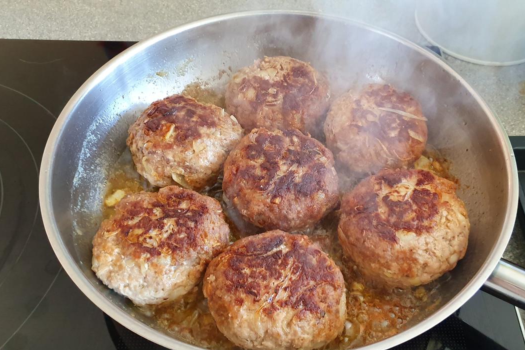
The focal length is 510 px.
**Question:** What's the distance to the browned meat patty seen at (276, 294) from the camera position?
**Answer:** I'd estimate 283 mm.

